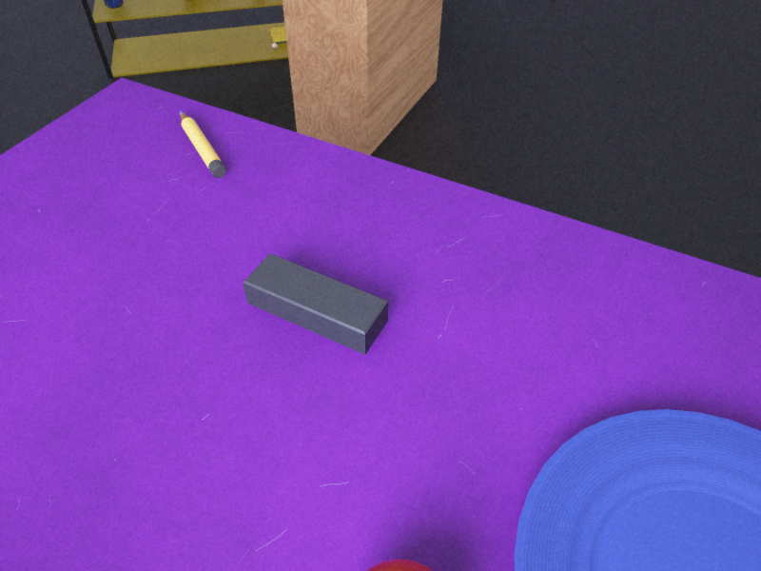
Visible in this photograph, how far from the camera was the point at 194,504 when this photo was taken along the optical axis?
369 millimetres

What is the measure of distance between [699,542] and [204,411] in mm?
316

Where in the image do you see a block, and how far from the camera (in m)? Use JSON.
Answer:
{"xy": [317, 303], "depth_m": 0.442}

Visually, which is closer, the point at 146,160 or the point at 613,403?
the point at 613,403

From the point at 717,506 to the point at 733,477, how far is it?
0.022m

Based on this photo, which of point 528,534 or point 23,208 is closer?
point 528,534

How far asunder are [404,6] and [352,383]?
156.6 cm

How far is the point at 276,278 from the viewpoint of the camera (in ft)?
1.502

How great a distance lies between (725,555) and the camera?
0.347 m

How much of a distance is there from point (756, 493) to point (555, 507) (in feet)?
0.415

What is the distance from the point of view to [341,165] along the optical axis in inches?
23.46

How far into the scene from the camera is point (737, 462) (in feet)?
1.236

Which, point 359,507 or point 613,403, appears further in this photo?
point 613,403

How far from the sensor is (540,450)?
394 mm

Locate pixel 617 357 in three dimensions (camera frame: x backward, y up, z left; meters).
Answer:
(-0.444, -0.052, -0.173)

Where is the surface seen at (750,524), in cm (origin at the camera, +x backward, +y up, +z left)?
(-35.9, -14.1, -21.8)

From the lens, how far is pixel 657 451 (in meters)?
0.382

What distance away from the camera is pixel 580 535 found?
0.349 m
